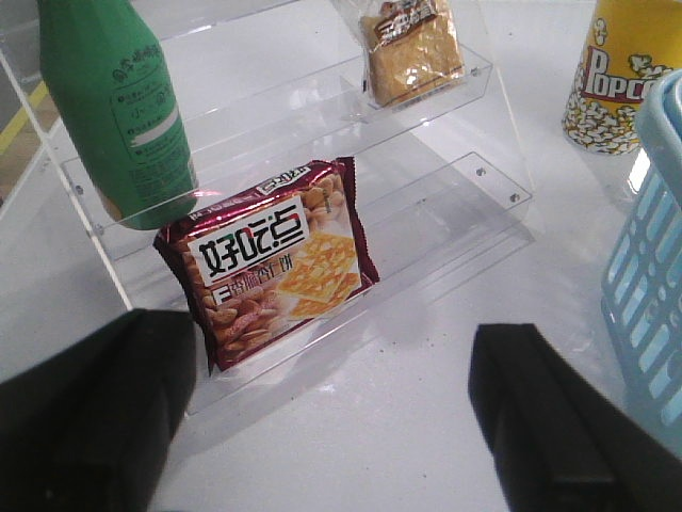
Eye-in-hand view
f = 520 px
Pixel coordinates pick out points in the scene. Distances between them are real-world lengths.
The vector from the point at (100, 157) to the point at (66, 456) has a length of 27.4 cm.
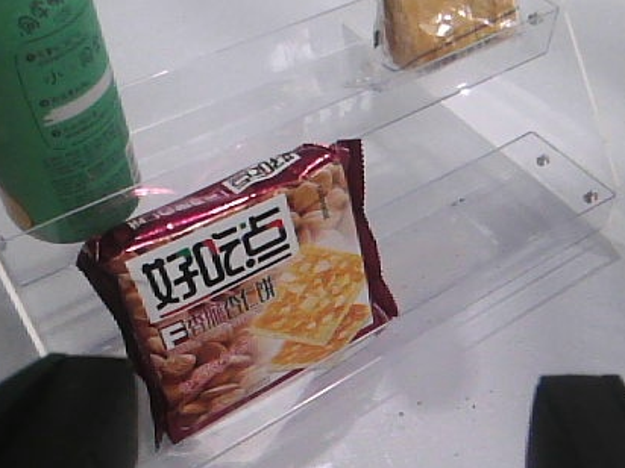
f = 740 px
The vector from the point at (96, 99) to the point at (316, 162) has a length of 10.4 cm.
